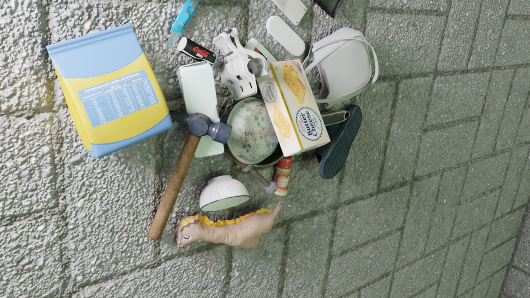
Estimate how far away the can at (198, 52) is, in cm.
89.5
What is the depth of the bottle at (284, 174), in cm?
114.9
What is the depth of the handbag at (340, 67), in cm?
112.1
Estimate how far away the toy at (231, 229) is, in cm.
106.8
